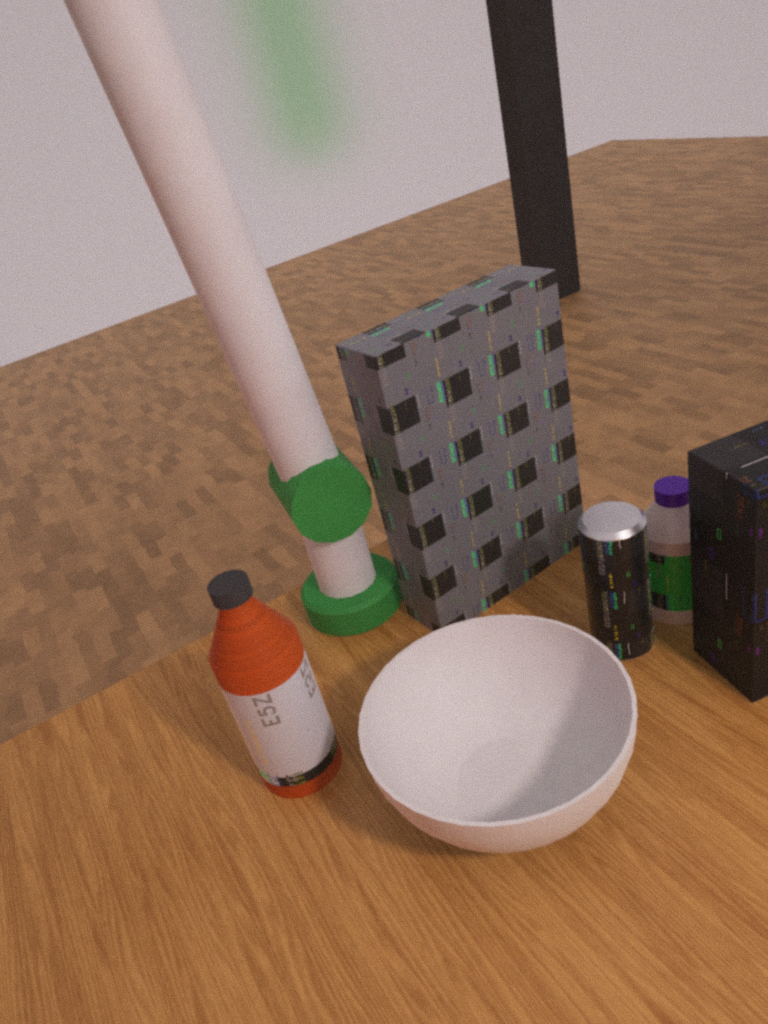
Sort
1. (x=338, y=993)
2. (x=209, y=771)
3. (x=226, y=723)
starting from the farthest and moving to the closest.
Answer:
1. (x=226, y=723)
2. (x=209, y=771)
3. (x=338, y=993)

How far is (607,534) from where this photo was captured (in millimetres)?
609

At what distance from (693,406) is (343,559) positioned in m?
1.858

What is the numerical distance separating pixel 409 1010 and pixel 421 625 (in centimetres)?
35.4

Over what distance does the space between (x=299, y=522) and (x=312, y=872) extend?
0.946 feet

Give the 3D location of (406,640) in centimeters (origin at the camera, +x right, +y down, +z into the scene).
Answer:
(2.2, 12.4, 76.2)

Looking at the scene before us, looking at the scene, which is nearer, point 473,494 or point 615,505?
point 615,505

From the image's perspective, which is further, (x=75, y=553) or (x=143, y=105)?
(x=75, y=553)

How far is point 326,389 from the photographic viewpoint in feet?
10.129

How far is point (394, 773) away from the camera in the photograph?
583 millimetres

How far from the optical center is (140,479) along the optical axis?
2770 millimetres

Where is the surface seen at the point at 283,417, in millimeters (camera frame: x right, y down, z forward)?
(-86, -81, 678)

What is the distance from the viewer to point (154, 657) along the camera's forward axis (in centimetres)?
188.9

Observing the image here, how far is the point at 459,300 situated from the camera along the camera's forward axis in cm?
67.0

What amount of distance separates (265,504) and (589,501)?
3.170 feet

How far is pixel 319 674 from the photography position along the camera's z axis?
75.0cm

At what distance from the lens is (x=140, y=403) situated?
344.2 centimetres

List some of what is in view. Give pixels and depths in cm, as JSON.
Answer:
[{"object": "bottle", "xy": [271, 690], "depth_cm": 57.3}, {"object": "bowl", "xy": [500, 731], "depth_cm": 63.5}]
